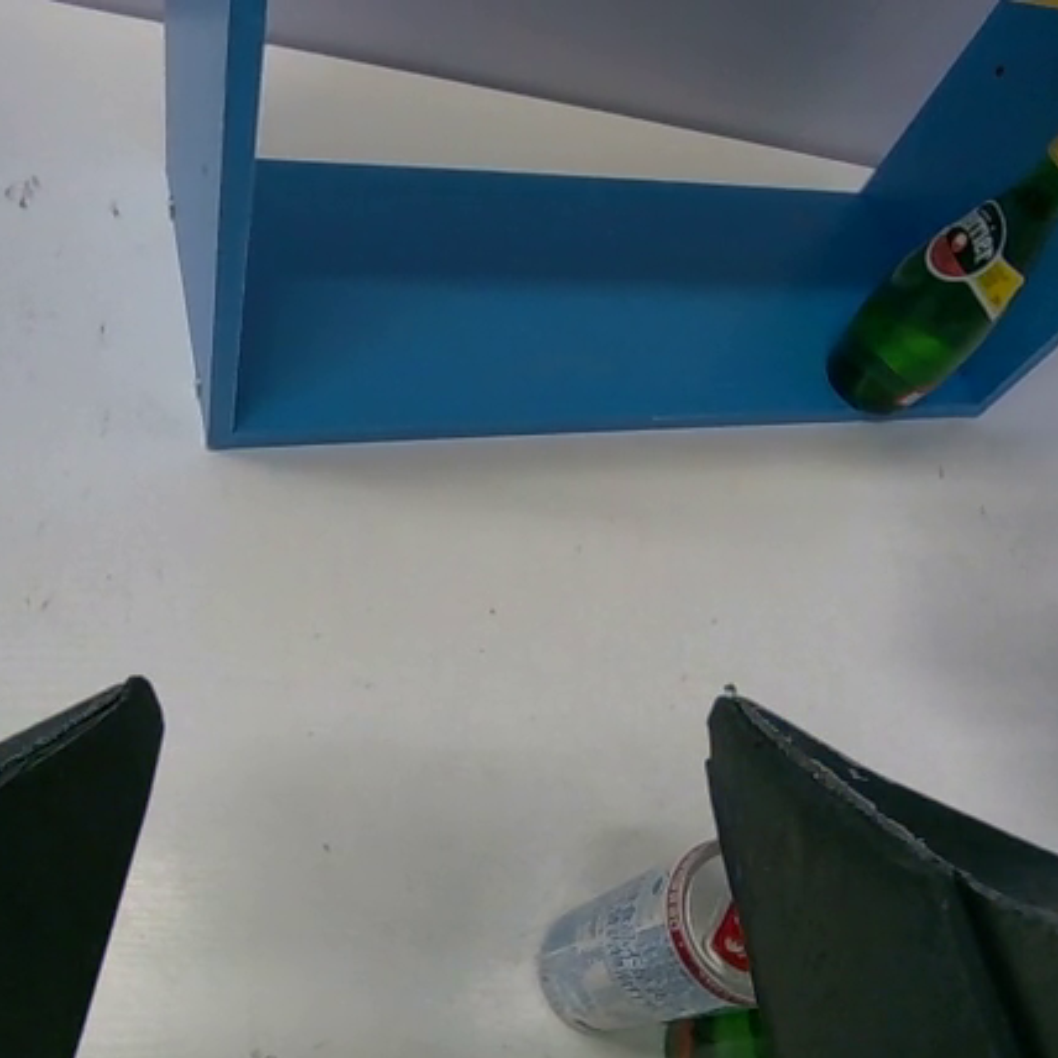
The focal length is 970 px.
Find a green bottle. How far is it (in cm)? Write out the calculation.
Pixel: (930, 315)
Edges: (943, 233), (1013, 298)
Size in pixels = sqrt((1013 - 943)^2 + (298 - 233)^2) = 96 px
Physical size: about 5.2 cm
Distance from the camera = focal length * physical size / size in pixels = 970 * 5.2 / 96 = 52.5 cm
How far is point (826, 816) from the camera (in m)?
0.100
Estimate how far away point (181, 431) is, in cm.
48.4
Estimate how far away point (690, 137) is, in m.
0.714
